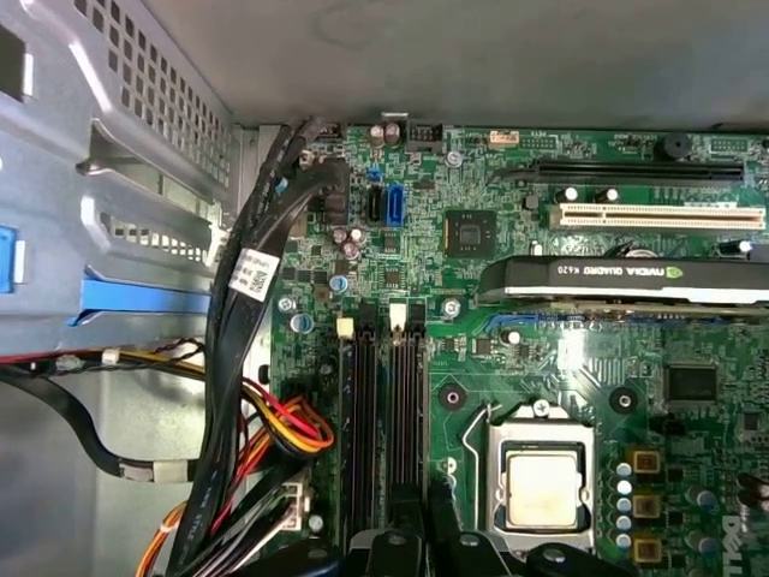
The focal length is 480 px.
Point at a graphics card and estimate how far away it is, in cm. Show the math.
Position in the image: (625, 283)
Edges: (622, 298), (623, 259)
Apparent size = sqrt((623 - 622)^2 + (298 - 259)^2) = 39 px
Actual size ≈ 1.2 cm
Depth = focal length * actual size / apparent size = 480 * 1.2 / 39 = 14.8 cm
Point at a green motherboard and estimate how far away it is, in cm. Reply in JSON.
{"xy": [481, 230], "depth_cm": 20.9}
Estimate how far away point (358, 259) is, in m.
0.21
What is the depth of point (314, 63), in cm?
16.6
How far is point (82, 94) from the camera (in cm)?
10.6
